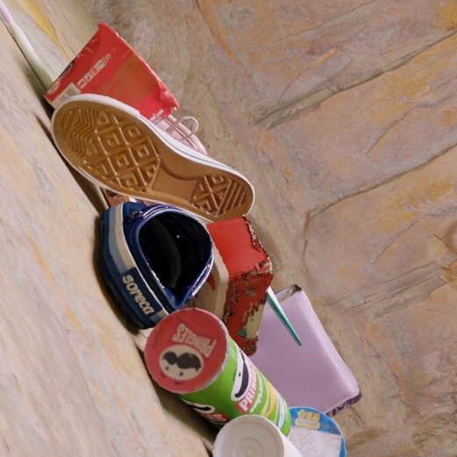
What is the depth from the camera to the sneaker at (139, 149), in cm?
87.9
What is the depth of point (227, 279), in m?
0.845
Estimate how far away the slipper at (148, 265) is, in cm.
77.3
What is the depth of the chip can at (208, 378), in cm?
73.6
